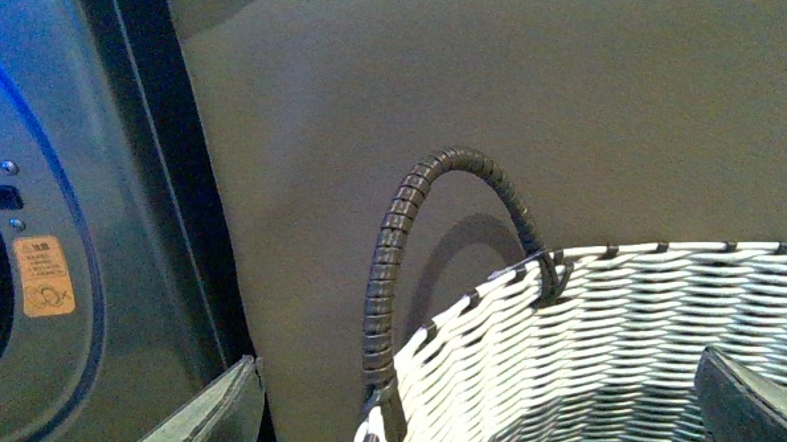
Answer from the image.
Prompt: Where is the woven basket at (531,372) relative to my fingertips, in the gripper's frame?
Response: Right by 5.9 centimeters / down by 16.4 centimeters / forward by 17.1 centimeters.

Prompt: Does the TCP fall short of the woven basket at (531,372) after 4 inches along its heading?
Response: Yes.

